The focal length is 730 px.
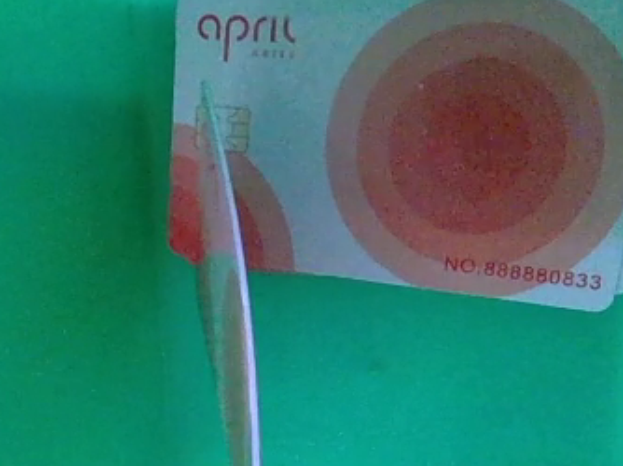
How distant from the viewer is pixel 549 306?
14.4 centimetres

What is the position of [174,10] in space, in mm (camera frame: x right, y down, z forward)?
(-28, -45, 148)

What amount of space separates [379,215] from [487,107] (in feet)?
0.09

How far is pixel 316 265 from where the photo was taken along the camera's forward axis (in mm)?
146

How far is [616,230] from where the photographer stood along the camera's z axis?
0.13m

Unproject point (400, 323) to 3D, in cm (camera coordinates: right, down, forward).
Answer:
(1.8, 1.9, 15.1)

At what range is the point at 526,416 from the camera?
0.490ft

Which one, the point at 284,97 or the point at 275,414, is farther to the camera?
the point at 275,414

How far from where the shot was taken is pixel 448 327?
0.15 metres

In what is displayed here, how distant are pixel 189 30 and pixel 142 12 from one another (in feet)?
0.04

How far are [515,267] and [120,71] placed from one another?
0.08 meters

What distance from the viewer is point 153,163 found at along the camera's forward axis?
0.16 meters

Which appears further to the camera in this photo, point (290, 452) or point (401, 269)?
point (290, 452)

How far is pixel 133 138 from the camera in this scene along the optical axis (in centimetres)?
14.8

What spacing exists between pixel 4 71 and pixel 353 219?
6.8 centimetres

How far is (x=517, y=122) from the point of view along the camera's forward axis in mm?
133
